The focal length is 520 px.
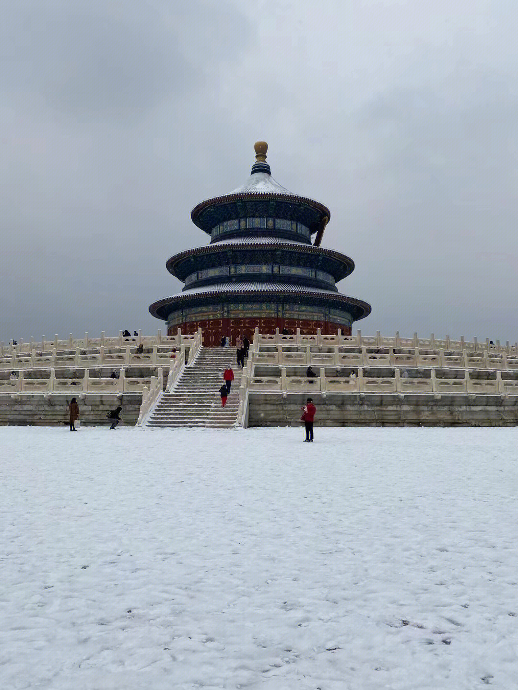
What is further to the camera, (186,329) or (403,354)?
(186,329)

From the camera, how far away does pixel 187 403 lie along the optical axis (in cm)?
2128

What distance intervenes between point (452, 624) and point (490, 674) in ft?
2.15

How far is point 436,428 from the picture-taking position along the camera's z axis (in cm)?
1997

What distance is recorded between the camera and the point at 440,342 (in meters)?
32.5

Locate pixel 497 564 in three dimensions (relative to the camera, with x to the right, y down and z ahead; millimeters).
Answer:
(2327, 2147, 5078)

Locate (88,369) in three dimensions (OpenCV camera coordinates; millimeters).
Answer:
(-7619, 1111, 23156)

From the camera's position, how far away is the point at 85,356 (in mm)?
26031

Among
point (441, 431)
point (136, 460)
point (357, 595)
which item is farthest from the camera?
point (441, 431)

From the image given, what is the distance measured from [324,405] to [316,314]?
25.0m

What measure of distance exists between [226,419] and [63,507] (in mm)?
12345

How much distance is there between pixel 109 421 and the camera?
2114 cm

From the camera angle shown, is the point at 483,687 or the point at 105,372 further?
the point at 105,372

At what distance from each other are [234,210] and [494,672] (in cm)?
4860

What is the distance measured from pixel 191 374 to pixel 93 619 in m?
20.9

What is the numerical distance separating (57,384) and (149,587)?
19520 millimetres

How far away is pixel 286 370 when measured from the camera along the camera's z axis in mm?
23594

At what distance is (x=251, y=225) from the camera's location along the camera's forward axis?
48938mm

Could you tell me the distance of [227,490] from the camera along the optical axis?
859 centimetres

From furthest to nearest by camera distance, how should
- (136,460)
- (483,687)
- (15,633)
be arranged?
1. (136,460)
2. (15,633)
3. (483,687)

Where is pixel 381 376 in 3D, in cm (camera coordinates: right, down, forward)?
(579, 148, 2466)

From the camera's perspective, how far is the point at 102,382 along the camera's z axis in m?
22.1
